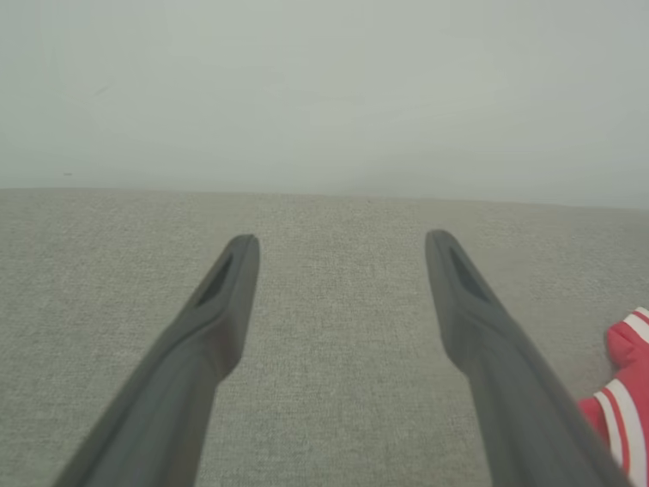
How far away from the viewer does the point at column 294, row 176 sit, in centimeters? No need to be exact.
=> 57 centimeters.
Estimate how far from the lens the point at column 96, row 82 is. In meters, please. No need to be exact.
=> 0.50 meters.
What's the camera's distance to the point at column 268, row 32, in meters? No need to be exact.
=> 0.47 meters.
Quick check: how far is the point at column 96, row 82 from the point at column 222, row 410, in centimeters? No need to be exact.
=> 45 centimeters.
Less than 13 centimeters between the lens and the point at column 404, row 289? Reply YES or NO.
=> NO.
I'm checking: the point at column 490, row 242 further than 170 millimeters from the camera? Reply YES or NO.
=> YES.
